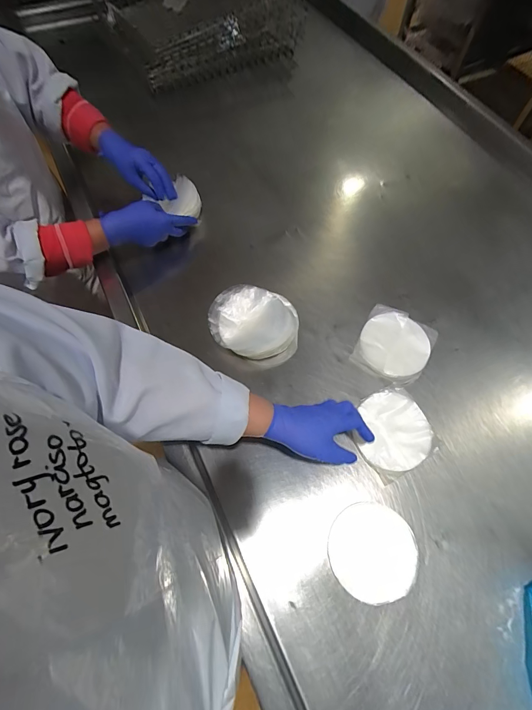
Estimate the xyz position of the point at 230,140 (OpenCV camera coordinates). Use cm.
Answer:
(-8.6, -52.0, 84.2)

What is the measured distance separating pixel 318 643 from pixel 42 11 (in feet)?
6.831

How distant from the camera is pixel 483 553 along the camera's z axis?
50.2 cm

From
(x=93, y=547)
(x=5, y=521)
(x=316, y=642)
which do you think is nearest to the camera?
(x=5, y=521)

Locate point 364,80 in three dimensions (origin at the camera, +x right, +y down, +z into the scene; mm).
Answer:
(305, -849, 1074)

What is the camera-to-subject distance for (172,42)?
939 millimetres

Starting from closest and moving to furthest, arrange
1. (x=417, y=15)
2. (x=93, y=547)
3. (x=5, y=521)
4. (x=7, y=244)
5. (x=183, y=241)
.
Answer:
(x=5, y=521) → (x=93, y=547) → (x=7, y=244) → (x=183, y=241) → (x=417, y=15)

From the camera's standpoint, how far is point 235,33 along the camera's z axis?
3.310ft

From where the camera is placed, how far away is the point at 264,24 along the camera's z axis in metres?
0.958

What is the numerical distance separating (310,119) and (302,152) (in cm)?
8.8

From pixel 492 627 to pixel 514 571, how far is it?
0.081m

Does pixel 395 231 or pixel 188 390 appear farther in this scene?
pixel 395 231

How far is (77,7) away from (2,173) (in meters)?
1.144

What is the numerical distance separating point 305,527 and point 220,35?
4.053ft

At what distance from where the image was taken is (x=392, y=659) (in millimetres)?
446

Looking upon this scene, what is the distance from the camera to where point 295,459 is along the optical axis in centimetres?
55.1

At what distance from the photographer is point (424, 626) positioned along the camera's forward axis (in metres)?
0.464

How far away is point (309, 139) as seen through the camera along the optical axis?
104.4 cm

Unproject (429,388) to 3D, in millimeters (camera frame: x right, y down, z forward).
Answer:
(284, 59, 601)

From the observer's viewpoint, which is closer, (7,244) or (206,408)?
(206,408)

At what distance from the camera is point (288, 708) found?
40.3cm

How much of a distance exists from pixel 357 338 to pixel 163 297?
0.435 meters
